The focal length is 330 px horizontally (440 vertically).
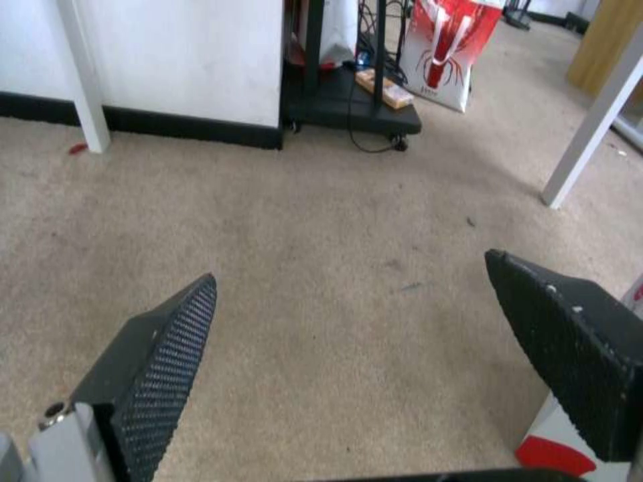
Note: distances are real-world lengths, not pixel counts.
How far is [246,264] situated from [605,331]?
22.96 inches

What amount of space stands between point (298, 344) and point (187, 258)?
0.248 meters

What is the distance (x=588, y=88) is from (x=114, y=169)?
83.65 inches

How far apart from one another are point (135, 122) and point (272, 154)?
345 mm

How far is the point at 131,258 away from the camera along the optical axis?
58.4 cm

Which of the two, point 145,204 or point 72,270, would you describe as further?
point 145,204

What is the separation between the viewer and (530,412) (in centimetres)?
52.3

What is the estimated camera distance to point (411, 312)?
608 mm

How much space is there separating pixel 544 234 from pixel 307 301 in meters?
0.657

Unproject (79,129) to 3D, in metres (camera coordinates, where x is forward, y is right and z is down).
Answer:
(0.790, -0.603, -0.225)

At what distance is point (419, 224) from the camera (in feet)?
2.536

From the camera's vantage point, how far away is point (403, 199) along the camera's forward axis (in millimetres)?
823

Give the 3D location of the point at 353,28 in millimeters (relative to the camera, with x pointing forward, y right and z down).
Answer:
(950, 90, -491)

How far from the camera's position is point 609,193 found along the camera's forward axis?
102.7 cm

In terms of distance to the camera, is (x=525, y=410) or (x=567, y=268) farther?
(x=567, y=268)

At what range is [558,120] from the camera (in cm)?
135.4

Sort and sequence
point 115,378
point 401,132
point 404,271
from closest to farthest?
point 115,378 < point 404,271 < point 401,132

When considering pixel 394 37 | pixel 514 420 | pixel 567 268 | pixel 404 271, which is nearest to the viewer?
pixel 514 420

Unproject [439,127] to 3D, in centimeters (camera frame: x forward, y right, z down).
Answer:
(111.6, 40.4, -31.7)

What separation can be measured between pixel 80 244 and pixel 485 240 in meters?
0.856

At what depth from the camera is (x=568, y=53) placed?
7.058ft

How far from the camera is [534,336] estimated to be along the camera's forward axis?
3.57 inches
